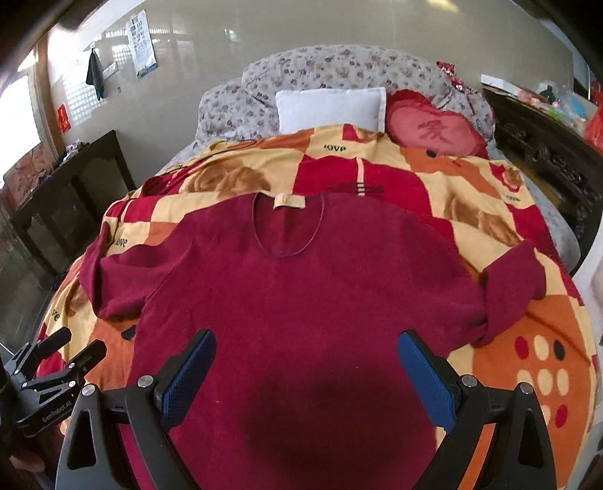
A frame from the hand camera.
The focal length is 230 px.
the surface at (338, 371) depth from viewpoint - 19.8 centimeters.
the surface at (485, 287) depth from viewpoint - 20.9 centimeters.
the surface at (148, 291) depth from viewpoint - 26.5 centimeters.
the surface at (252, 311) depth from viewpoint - 24.9 centimeters.
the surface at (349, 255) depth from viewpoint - 26.2 centimeters.
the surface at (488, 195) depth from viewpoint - 37.9 centimeters.
